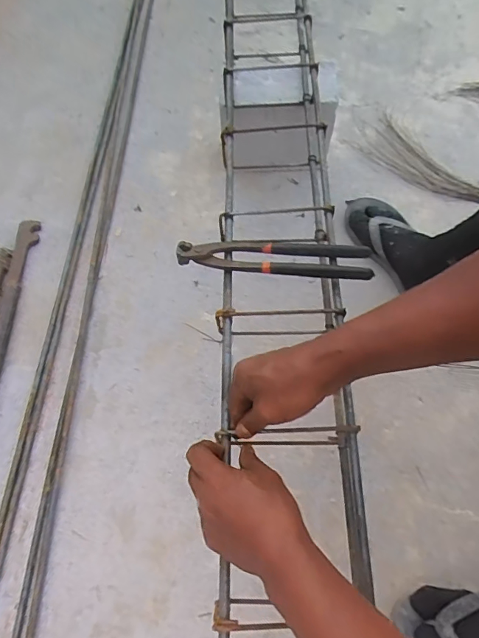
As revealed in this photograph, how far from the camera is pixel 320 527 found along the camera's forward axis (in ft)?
1.975

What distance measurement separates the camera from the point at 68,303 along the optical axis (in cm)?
76.4

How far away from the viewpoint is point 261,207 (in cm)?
86.9

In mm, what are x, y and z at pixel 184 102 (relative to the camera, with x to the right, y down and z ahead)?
(-124, -490, 1007)

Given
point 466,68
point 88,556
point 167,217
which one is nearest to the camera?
point 88,556

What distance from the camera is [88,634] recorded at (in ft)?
1.816

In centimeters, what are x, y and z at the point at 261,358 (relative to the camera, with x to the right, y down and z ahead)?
(2.1, 3.6, 40.8)

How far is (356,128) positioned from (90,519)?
34.83 inches

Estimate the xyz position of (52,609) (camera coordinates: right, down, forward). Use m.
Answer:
(-0.237, 0.369, 0.565)

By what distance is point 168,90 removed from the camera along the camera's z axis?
1.015 meters

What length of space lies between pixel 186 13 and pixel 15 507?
1.208 meters

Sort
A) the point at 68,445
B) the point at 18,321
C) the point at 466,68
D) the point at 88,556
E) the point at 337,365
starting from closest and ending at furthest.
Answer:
the point at 337,365
the point at 88,556
the point at 68,445
the point at 18,321
the point at 466,68

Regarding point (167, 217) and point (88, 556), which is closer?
point (88, 556)

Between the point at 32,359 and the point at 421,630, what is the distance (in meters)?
0.668

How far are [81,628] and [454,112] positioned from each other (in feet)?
3.789

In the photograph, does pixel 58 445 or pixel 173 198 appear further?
pixel 173 198

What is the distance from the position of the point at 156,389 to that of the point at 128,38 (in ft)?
2.964

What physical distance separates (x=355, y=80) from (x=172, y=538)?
1.013 m

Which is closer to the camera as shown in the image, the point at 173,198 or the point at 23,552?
the point at 23,552

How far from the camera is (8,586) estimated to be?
0.578m

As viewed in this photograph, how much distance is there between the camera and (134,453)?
0.651m

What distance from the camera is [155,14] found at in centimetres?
116.5

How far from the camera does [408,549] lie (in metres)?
0.605
